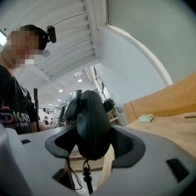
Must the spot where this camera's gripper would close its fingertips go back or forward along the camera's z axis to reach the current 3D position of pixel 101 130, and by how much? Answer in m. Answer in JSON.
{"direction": "back", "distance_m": 0.021}

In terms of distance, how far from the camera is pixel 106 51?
1158mm

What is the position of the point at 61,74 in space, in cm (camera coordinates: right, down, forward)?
(-123.9, -81.6, 168.9)

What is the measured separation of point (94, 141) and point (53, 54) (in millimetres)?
2012

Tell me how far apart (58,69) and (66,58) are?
0.502 metres

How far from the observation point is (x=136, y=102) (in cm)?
92.9

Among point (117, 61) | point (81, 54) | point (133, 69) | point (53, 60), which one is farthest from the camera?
point (81, 54)

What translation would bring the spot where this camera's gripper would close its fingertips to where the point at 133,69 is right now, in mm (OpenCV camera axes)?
(558, -486, 658)

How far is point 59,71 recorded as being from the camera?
1.718 meters

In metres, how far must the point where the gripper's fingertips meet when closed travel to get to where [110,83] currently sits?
1.951

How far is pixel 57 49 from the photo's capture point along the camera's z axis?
3.337 feet

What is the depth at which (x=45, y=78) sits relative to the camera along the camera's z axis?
4.702ft

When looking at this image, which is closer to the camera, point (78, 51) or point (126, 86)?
point (126, 86)

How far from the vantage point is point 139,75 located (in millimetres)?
705

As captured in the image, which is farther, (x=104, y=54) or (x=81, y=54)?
(x=81, y=54)

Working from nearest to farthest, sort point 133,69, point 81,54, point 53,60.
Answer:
point 133,69, point 53,60, point 81,54

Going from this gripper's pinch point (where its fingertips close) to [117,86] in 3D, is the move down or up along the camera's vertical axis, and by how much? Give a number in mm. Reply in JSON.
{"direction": "up", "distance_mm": 364}

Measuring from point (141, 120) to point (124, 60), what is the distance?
941mm

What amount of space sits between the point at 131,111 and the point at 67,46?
7.488ft

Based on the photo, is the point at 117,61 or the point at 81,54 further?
the point at 81,54

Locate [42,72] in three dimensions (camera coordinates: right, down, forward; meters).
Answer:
(-1.765, -0.828, 1.274)

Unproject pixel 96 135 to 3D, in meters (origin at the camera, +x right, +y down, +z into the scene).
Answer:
(-0.002, 0.055, 0.076)

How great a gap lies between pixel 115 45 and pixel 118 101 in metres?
1.543

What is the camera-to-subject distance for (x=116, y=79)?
4.735 feet

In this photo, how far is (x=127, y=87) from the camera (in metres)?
1.141

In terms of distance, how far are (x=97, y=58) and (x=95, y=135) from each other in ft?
7.089

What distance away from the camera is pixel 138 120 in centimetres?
71.1
